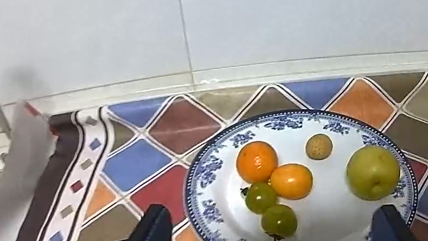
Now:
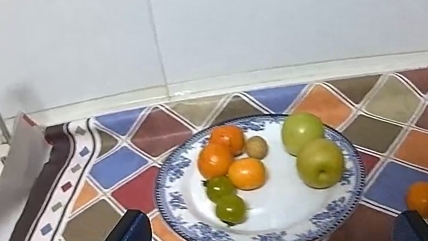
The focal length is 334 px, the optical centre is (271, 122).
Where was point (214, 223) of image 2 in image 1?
[256, 238]
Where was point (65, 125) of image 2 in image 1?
[73, 115]
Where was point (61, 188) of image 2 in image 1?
[71, 188]
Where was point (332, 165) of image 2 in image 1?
[388, 176]
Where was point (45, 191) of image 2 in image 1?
[53, 191]
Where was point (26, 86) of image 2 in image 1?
[29, 70]
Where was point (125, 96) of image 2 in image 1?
[143, 83]
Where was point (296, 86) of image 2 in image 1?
[337, 80]
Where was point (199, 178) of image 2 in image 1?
[237, 185]
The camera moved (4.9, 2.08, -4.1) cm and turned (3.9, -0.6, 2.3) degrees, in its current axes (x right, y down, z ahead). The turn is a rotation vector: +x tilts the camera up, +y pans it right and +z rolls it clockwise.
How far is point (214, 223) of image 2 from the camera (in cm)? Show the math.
Match in image 1: (256, 238)
Lens distortion: too large to triangulate
Estimated depth ≈ 29.7 cm
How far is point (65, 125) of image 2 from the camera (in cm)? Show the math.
Match in image 1: (73, 115)
Lens distortion: too large to triangulate
Estimated depth ≈ 41.2 cm
